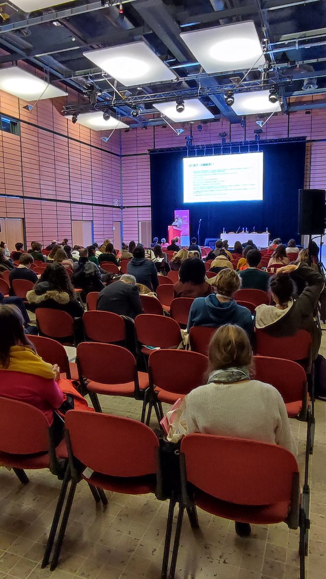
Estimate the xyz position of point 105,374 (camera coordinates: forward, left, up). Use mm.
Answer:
(2797, 427, -627)

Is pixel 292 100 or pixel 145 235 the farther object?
pixel 145 235

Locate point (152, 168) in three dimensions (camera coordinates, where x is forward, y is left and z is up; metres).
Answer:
(18.00, 0.49, 5.76)

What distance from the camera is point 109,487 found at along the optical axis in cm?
175

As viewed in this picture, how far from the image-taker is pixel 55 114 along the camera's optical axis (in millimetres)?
14258

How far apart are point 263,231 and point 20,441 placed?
51.6ft

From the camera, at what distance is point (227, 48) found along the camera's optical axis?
792cm

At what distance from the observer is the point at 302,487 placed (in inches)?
89.2

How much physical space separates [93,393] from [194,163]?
50.3ft

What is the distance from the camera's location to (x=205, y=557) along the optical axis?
1.84 m

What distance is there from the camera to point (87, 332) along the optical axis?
3678 millimetres

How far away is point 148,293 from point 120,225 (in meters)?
14.8

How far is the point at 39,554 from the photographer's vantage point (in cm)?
188

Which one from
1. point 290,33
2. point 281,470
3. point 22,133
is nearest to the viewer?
point 281,470

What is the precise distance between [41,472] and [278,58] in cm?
1273

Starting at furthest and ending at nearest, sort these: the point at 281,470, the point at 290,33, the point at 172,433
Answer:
the point at 290,33 → the point at 172,433 → the point at 281,470

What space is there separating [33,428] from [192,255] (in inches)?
193

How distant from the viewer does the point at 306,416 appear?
95.3 inches

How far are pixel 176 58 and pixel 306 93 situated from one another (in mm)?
5566

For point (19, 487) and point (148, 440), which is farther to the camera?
point (19, 487)

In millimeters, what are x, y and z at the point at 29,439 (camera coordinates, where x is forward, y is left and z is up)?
(1846, 655, -735)

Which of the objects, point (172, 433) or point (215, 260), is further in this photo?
point (215, 260)

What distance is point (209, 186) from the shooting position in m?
16.5
